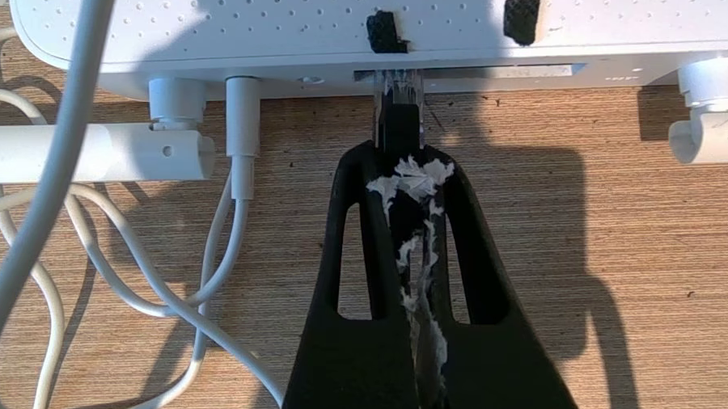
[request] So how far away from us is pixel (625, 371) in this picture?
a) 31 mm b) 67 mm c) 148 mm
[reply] c)
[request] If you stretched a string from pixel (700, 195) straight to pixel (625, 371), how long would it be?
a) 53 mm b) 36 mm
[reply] a)
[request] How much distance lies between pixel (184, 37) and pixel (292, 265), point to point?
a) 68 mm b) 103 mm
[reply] a)
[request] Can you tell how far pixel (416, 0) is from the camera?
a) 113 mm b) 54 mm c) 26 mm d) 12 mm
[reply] a)
